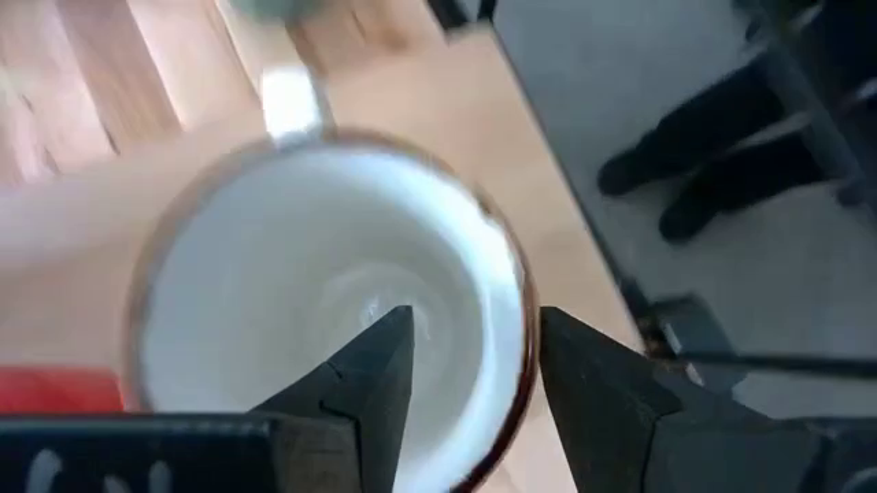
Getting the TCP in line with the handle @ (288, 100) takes 5 centimeters left and 5 centimeters up.
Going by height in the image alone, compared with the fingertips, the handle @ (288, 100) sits higher.
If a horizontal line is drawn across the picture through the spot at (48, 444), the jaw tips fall above it.
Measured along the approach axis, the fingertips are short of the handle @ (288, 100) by 3 centimeters.
